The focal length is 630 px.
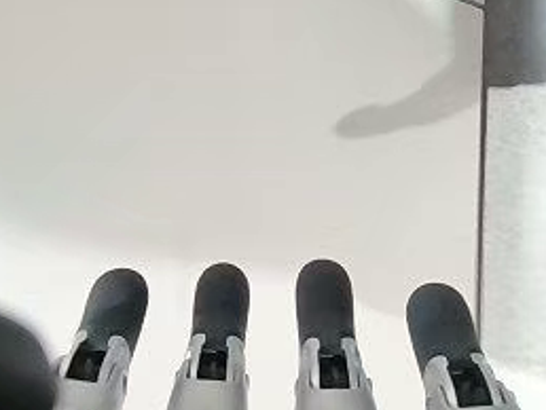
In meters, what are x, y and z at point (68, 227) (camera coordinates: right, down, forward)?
(-0.062, 0.007, 0.189)

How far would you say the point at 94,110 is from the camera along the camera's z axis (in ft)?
0.64

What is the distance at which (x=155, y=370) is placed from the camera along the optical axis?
21.6 centimetres

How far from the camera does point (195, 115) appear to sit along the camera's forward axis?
23.2 centimetres

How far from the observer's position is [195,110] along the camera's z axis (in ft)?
0.76

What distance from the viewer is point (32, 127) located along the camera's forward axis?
179mm

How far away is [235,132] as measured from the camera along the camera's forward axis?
0.823ft

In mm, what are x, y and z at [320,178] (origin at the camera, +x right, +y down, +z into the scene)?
(22, -12, 301)

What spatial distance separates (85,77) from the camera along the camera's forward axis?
0.19m

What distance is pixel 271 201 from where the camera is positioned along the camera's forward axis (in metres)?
0.27

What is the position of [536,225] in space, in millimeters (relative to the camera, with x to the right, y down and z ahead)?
(207, 18, 516)

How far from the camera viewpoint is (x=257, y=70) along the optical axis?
260mm

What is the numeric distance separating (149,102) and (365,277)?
0.17 metres
